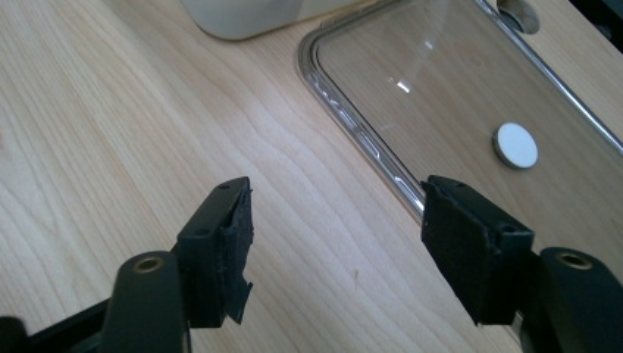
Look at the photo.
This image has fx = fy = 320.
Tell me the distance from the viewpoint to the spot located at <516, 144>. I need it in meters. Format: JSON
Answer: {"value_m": 0.232}
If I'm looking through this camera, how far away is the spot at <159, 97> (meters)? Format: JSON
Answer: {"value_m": 0.178}
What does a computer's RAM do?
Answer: RAM temporarily holds the data and programs a computer is using so it can reach them quickly.
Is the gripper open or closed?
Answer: It's open
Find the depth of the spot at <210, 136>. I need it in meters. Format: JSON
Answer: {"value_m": 0.179}
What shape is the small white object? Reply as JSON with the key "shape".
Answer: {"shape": "round"}
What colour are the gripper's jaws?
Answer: The gripper's jaws are black.
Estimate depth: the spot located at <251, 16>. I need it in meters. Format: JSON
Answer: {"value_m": 0.188}
